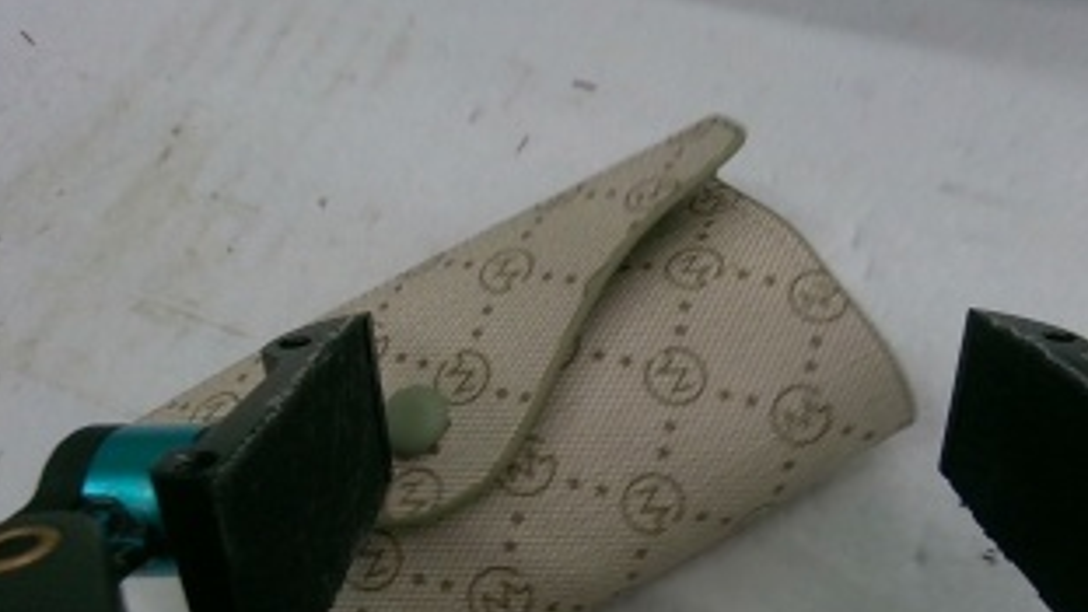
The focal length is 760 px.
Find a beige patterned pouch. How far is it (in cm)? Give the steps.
Location: (638, 337)
Opposite edges: (414, 272), (611, 598)
Span in the image = √((611 - 414)² + (598 - 272)²) = 381 px
True span ≈ 5.6 cm
Depth = focal length × true span / span in the image = 760 × 5.6 / 381 = 11.2 cm
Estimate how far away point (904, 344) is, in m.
0.129
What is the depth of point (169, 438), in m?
0.075
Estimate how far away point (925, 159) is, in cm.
14.3
